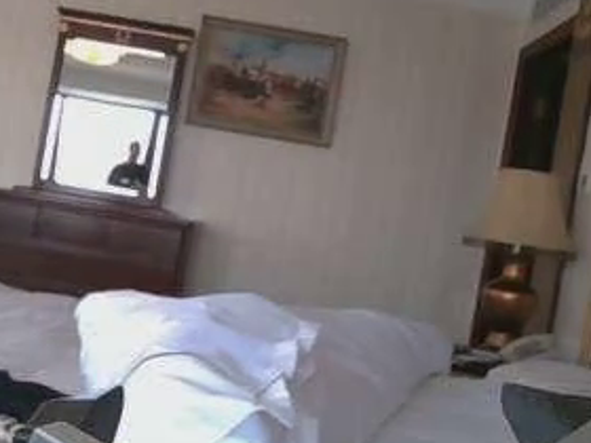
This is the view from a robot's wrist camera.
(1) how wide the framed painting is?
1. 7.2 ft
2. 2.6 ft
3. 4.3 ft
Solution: 2.
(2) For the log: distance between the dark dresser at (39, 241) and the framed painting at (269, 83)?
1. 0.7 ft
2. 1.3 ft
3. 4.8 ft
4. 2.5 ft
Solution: 3.
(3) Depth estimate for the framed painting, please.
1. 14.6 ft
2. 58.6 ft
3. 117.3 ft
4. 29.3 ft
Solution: 1.
